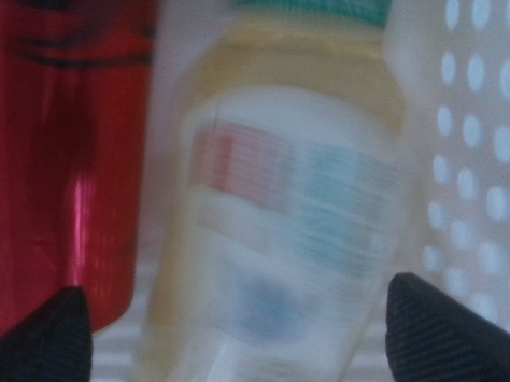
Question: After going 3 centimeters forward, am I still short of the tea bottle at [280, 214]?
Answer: yes

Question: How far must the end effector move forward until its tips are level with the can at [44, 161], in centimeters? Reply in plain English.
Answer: Counting only the direction the gripper points, the can at [44, 161] is ahead of the jaw tips by 5.2 centimeters.

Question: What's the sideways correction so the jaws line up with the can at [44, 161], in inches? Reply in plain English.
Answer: The horizontal offset in the image from the tool tip to the can at [44, 161] is 2.5 inches left.

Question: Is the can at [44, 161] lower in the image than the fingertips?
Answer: No.

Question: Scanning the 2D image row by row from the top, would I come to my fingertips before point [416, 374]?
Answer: Yes.

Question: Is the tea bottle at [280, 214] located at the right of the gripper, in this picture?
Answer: yes

